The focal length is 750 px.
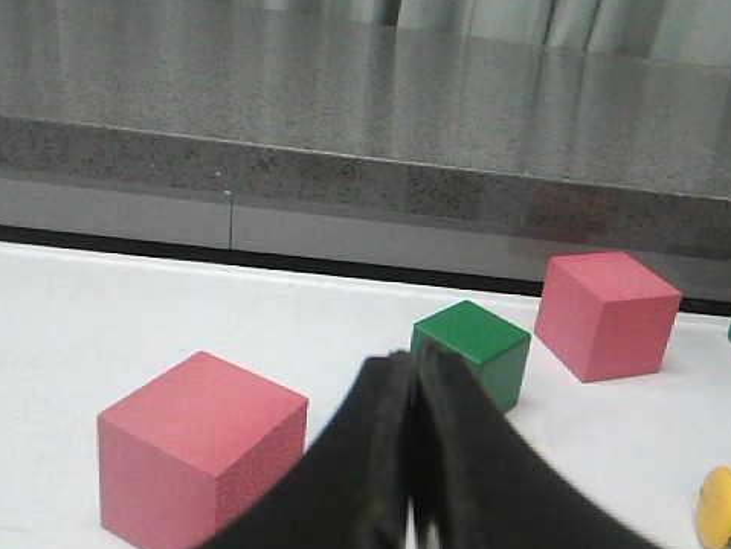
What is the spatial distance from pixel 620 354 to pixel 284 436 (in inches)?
9.39

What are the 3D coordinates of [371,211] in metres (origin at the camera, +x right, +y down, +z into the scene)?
(0.004, -0.045, 0.535)

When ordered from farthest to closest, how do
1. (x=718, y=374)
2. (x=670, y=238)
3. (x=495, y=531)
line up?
(x=670, y=238) > (x=718, y=374) > (x=495, y=531)

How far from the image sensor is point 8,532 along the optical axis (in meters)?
0.333

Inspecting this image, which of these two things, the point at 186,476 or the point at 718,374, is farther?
the point at 718,374

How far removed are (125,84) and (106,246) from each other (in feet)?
0.462

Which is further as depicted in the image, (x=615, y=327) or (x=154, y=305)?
(x=154, y=305)

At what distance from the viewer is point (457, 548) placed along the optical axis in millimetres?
65

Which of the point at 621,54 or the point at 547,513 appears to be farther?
the point at 621,54

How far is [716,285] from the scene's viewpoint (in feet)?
1.791

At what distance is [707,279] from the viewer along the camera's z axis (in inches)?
21.43

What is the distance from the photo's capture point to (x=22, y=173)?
0.537m

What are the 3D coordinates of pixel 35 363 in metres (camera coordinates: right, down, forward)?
(-0.182, 0.049, 0.437)

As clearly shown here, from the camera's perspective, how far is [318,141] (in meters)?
0.536

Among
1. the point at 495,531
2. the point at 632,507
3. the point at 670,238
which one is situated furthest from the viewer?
the point at 670,238

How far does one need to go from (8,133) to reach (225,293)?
0.589 ft

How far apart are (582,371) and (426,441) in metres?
0.391

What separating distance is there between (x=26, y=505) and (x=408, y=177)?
298 mm

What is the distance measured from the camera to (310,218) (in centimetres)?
54.8

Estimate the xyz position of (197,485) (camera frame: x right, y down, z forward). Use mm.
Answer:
(-63, 79, 293)

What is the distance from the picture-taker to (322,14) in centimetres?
110.7

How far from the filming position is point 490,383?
404mm

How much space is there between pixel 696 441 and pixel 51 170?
1.479 feet
